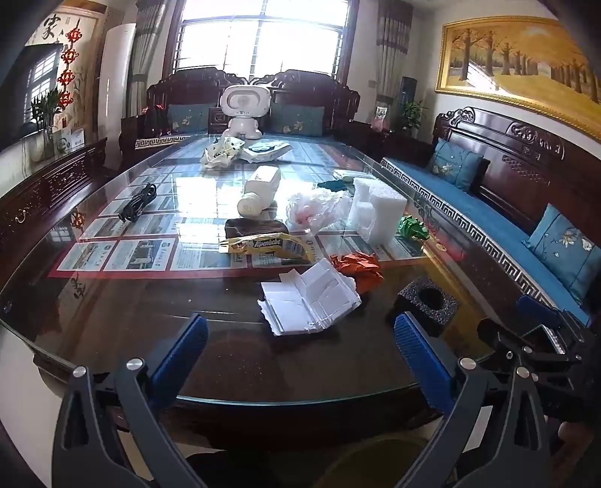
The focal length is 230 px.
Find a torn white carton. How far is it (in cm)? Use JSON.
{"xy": [310, 297], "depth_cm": 22.7}
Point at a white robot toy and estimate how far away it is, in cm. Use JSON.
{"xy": [243, 113], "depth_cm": 98.9}
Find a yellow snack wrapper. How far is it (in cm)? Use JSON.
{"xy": [269, 246], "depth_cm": 26.7}
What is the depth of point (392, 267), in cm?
31.8
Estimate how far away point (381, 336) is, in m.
0.22
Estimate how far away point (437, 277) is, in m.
0.31
